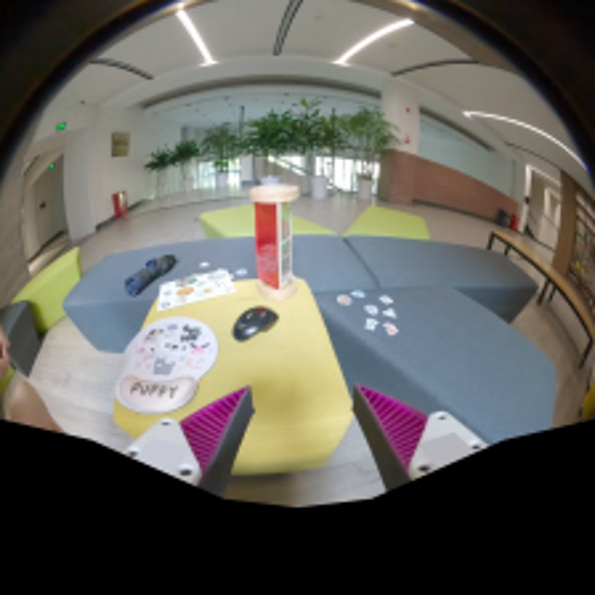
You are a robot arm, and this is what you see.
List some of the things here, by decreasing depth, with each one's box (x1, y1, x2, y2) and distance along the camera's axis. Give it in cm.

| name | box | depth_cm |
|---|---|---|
| green potted plant | [202, 122, 242, 186] | 466.1 |
| green potted plant | [170, 141, 202, 191] | 465.9 |
| green potted plant | [143, 146, 173, 197] | 459.6 |
| red fire extinguisher box | [112, 191, 128, 218] | 370.2 |
| green potted plant | [340, 109, 401, 199] | 326.4 |
| green potted plant | [242, 109, 295, 183] | 308.8 |
| green ottoman | [343, 207, 430, 239] | 136.4 |
| green ottoman | [199, 205, 335, 239] | 125.3 |
| blue-gray ottoman | [345, 236, 537, 321] | 81.9 |
| dark blue folded umbrella | [125, 255, 175, 298] | 62.1 |
| blue-gray ottoman | [316, 287, 555, 444] | 47.4 |
| black computer mouse | [234, 305, 279, 340] | 44.6 |
| red display tower | [250, 186, 300, 300] | 42.7 |

